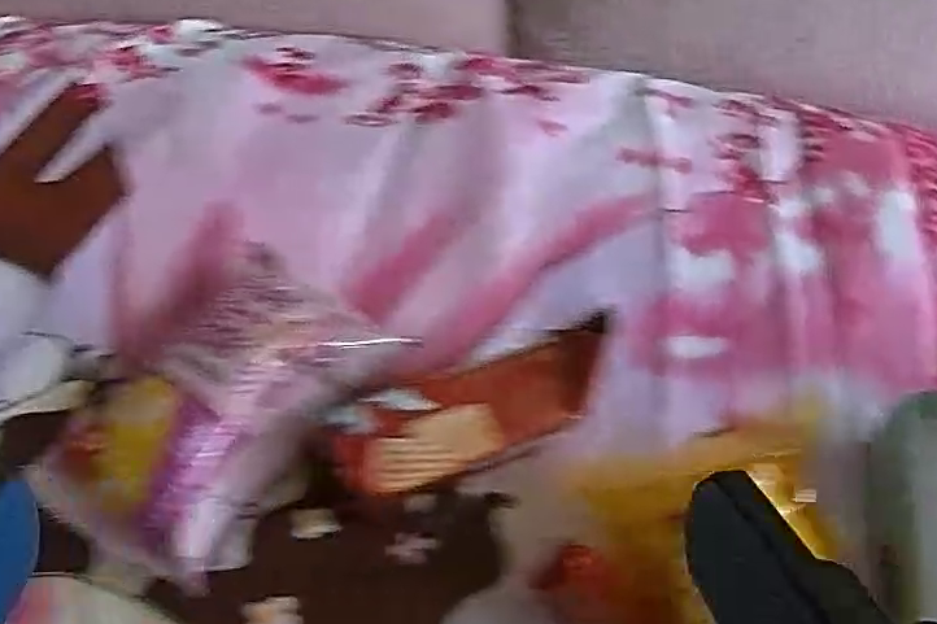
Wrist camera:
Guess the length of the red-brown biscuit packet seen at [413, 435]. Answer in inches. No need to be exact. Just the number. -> 3
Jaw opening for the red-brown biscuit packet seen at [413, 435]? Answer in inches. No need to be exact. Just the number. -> 1
